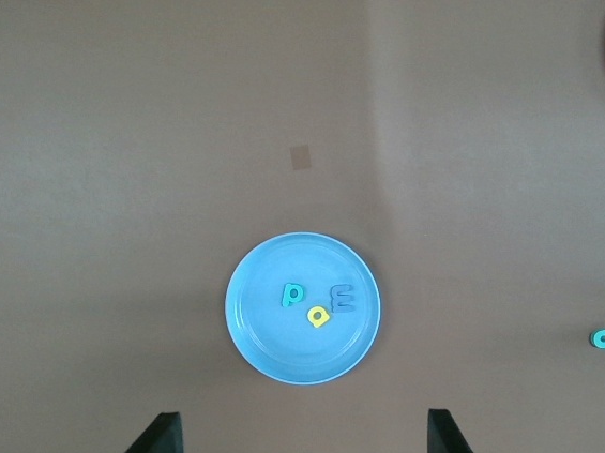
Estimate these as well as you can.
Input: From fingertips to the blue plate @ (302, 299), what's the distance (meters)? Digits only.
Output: 0.383
